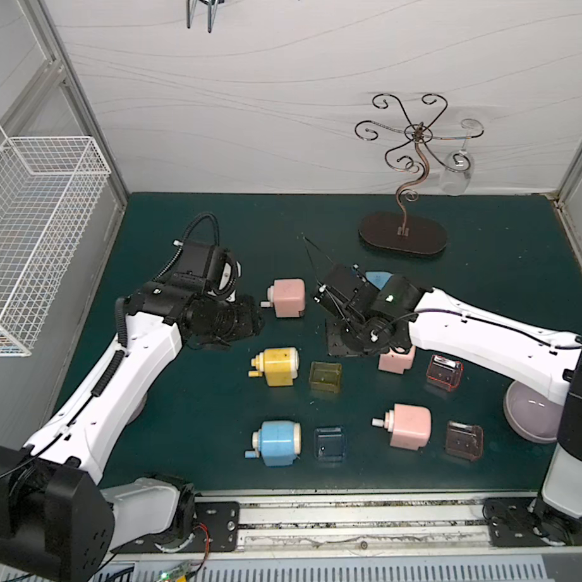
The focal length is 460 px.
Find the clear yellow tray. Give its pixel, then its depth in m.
(326, 378), 0.916 m
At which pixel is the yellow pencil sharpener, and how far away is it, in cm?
(279, 366), 85.6 cm
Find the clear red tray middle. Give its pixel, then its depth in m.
(442, 373), 0.916 m
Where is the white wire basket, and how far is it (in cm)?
(30, 206), 77.9 cm
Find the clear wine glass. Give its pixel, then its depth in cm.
(454, 179), 102.8 cm
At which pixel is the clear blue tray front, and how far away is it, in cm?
(330, 447), 83.5 cm
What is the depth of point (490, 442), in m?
0.84
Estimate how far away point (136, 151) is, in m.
1.16
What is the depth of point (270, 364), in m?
0.86
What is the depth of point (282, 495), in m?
0.80
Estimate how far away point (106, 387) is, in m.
0.47
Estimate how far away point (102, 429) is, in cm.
43.8
